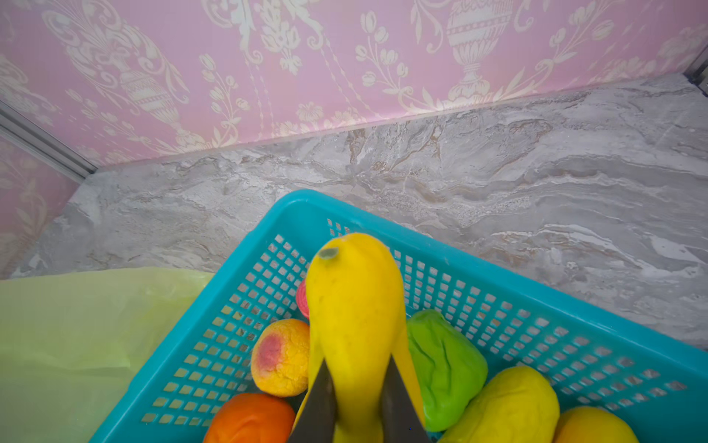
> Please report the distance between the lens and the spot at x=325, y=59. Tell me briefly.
Roughly 38.4cm from the viewpoint.
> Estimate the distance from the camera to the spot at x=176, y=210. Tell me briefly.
44.0cm or so.
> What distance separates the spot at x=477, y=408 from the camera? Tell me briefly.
I'd estimate 17.7cm.
